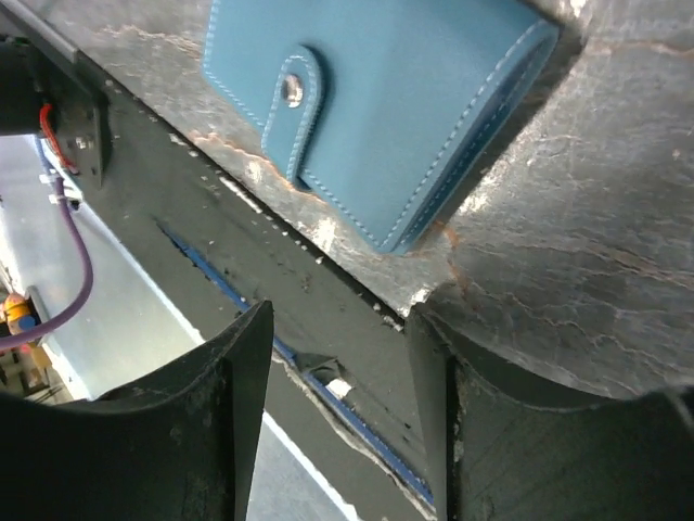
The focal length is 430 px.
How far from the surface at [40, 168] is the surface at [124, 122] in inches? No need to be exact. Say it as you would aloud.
Eight inches
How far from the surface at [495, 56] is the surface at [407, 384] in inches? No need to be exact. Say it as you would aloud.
Five inches
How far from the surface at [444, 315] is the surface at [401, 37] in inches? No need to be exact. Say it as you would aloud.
Three inches
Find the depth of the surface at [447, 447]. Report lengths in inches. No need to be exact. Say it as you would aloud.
Four inches
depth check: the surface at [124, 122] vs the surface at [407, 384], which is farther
The surface at [124, 122]
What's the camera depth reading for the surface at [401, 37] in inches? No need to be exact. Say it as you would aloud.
Four inches
